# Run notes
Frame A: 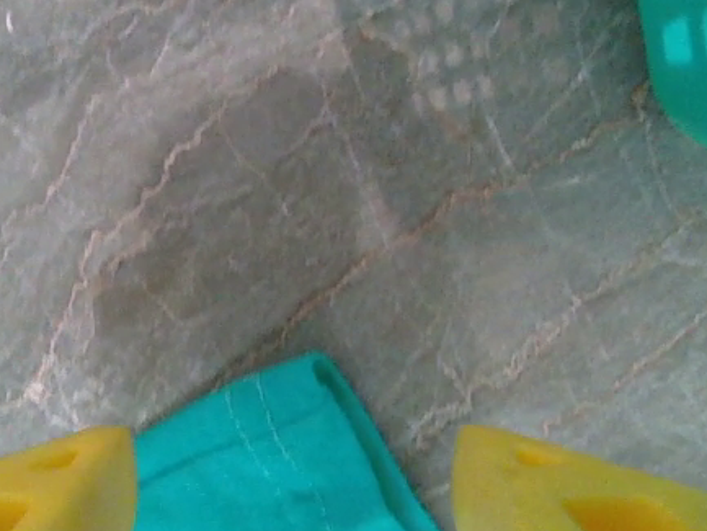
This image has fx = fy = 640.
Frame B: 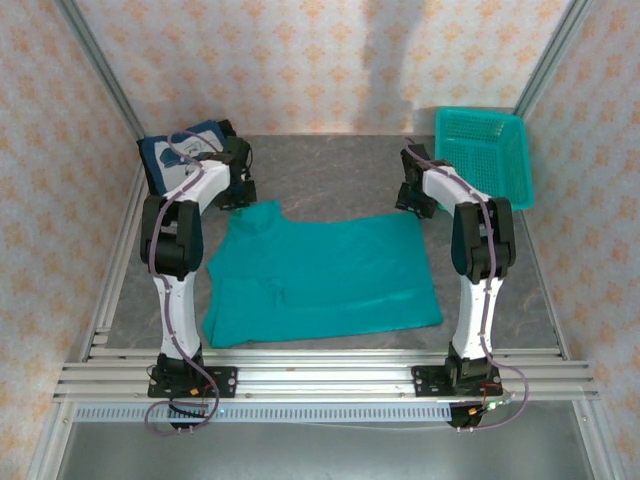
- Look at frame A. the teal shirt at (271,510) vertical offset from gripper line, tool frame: 3 centimetres down
